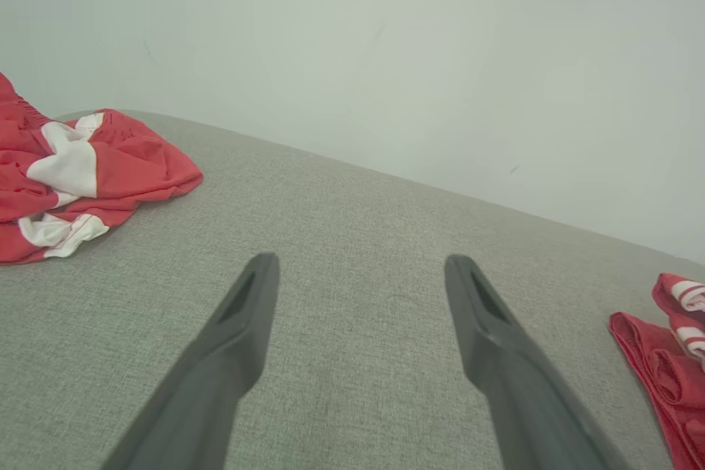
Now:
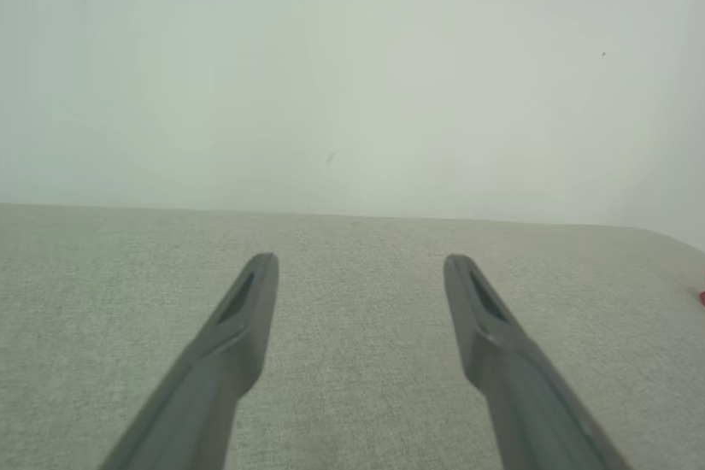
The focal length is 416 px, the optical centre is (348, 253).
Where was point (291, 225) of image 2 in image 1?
[496, 206]
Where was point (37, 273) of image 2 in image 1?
[360, 193]
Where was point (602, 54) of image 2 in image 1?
out of view
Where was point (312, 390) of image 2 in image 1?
[519, 288]
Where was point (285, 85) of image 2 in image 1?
[502, 105]
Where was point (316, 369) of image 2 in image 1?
[521, 281]
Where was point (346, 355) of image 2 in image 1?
[538, 280]
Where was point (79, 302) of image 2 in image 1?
[387, 212]
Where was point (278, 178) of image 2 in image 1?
[474, 176]
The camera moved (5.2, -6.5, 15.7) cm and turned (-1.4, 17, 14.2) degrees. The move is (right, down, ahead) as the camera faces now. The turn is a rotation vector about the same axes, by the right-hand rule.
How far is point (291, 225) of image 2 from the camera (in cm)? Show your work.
Same point in image 1: (496, 206)
Lens distortion: small
With the camera's turn undone = (496, 206) rotated by (1.4, -17, -14.2) degrees = (352, 180)
Shift in x = 352 - 291 = 61 px
Pixels from centre = 352 - 348 = 4 px
Depth = (focal length × move right - pixels from centre × move ahead) / shift = (416 × 5.2 - 4 × 15.7) / 61 = (2163.2 - 62.8) / 61 = 2100.4 / 61 = 34.4 cm
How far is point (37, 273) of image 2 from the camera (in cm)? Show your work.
Same point in image 1: (360, 193)
Lens distortion: too large to triangulate
Estimated depth ≈ 22.2 cm
